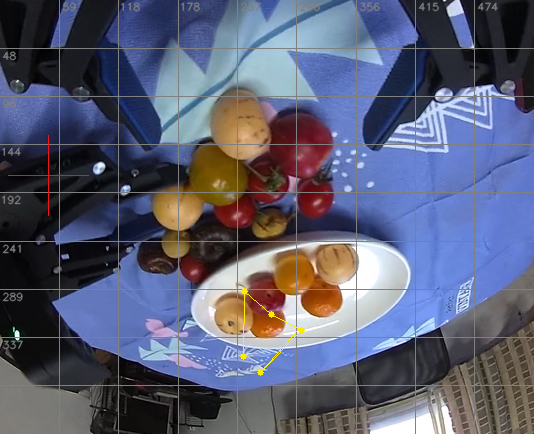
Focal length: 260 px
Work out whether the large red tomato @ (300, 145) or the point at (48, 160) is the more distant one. the large red tomato @ (300, 145)
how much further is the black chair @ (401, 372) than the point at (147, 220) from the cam 0.673 meters
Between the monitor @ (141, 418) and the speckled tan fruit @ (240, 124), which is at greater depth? the monitor
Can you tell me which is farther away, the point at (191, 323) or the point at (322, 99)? the point at (191, 323)
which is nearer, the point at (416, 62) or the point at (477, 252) the point at (416, 62)
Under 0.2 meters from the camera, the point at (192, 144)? yes
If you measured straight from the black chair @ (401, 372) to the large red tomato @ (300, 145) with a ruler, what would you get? 1.158 meters
